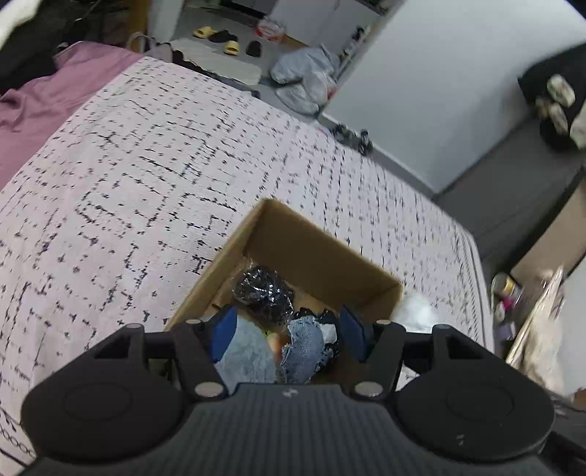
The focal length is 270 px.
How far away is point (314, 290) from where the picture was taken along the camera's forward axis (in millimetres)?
295

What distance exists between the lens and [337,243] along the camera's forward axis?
9.41 inches

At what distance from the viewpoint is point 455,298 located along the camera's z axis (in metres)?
0.463

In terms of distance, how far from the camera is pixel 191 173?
1.100 ft

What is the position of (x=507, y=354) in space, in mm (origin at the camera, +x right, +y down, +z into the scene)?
(562, 283, 490)

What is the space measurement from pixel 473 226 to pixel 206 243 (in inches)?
54.50

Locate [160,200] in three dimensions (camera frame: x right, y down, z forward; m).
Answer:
(-0.152, -0.054, 0.297)

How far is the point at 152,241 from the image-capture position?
268 millimetres

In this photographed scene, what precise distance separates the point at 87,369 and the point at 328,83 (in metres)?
1.537

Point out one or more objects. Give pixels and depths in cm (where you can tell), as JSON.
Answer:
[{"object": "lighter blue cloth", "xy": [249, 352], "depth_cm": 17.8}, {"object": "open cardboard box", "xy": [322, 252], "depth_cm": 25.2}, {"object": "purple sheet", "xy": [44, 95]}]

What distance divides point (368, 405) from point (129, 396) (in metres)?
0.057

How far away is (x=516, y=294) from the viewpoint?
60.9 cm

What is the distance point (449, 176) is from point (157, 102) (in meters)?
1.643

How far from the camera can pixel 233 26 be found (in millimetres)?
1779

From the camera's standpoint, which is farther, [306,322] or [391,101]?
[391,101]

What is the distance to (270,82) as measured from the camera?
143.6 cm

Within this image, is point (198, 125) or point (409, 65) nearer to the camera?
point (198, 125)

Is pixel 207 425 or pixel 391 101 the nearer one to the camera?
pixel 207 425
